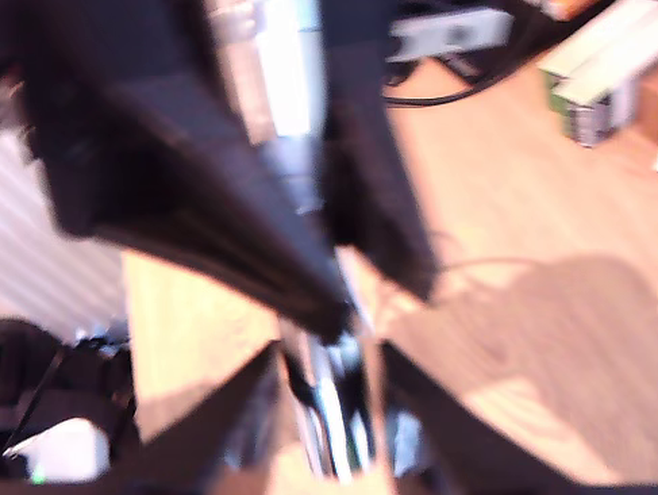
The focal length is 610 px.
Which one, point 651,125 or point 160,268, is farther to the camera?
point 160,268

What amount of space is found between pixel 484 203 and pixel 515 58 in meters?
0.17

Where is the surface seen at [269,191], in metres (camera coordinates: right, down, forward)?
(-0.010, -0.009, 0.098)

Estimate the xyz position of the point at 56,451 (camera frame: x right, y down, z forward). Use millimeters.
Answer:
(-227, 169, 516)

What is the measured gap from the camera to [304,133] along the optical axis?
106mm

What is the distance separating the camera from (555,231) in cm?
47.7

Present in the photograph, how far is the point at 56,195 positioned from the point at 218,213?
0.153 ft

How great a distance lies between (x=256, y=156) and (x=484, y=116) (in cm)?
50.6

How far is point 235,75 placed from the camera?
10.4cm

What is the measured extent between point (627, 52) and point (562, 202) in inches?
5.06

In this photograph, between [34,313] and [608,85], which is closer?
[608,85]

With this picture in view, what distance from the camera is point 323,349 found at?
11.1 cm

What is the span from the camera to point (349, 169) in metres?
0.11

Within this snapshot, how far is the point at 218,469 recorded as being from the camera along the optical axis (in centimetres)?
8.3

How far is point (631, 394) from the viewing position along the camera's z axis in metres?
0.39

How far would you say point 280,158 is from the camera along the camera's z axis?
0.10 m

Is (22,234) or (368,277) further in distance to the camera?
(22,234)
